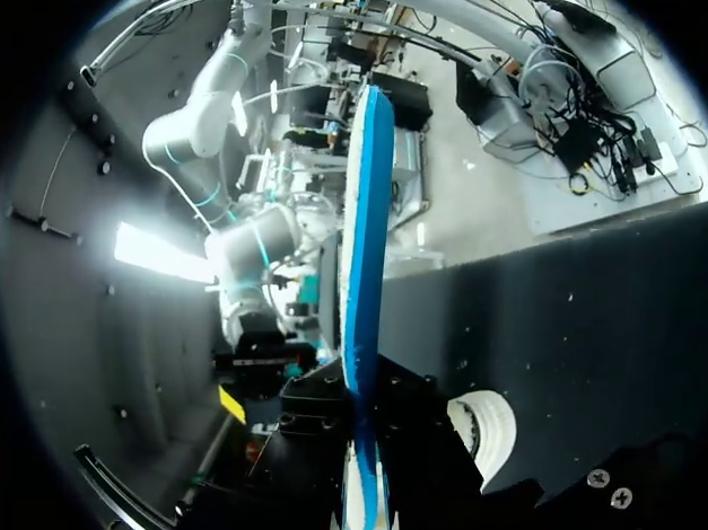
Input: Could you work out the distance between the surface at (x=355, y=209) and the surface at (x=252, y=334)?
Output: 10.3 inches
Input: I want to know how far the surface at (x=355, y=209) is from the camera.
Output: 2.8 inches
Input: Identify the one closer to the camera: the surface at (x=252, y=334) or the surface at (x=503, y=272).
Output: The surface at (x=503, y=272)
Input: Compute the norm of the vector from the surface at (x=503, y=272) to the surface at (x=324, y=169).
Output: 84.0 inches
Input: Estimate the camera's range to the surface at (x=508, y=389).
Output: 6.1 inches
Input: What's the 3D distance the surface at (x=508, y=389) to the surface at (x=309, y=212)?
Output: 162.7 inches
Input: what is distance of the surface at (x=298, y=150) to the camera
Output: 73.9 inches
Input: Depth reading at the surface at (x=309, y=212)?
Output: 159.7 inches
